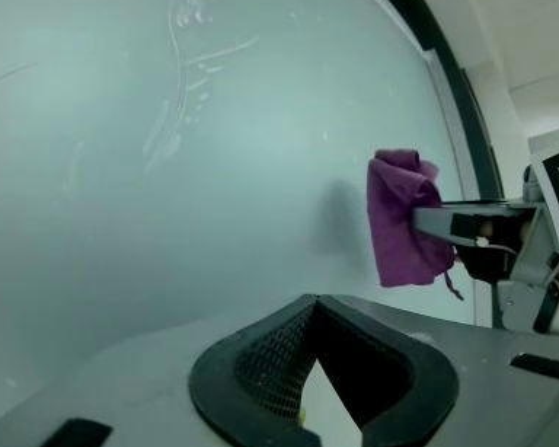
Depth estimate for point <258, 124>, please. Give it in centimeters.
17.0 centimeters
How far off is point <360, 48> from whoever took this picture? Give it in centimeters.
29.0 centimeters
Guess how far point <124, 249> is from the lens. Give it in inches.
4.5 inches
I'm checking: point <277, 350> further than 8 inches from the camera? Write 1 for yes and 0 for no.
0
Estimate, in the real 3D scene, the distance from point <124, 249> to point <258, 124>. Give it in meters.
0.131 meters
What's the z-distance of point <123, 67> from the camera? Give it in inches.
4.4 inches
